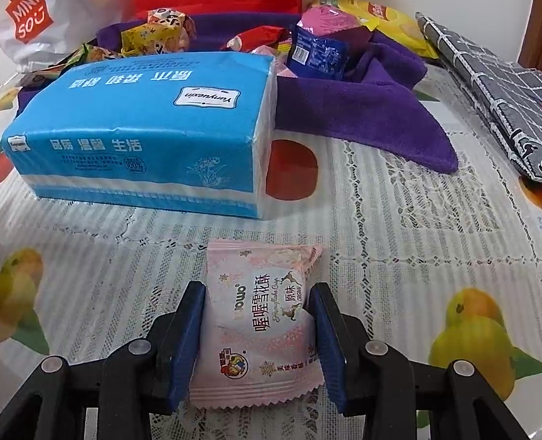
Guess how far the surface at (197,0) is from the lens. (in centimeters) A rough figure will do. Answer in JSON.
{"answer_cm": 30}
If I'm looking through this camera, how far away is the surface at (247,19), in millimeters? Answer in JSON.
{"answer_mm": 311}
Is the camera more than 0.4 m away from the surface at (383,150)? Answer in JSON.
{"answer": false}
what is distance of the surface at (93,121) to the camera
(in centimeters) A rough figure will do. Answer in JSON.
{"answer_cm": 12}
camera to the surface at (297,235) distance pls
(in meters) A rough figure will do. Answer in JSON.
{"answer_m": 0.15}
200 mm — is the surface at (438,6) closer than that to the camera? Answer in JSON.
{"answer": false}
